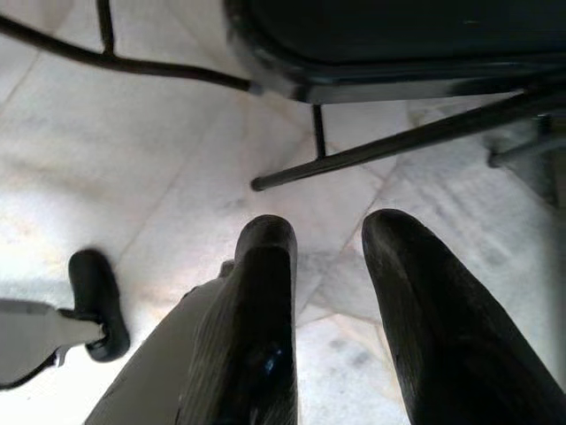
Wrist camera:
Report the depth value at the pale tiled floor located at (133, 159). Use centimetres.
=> 62.2 centimetres
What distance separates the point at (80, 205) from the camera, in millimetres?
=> 616 millimetres
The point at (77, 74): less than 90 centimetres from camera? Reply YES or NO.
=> YES
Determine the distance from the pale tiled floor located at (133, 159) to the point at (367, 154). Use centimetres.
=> 41.6 centimetres
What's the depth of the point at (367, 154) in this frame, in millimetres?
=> 418 millimetres
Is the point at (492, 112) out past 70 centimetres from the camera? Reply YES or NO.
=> NO
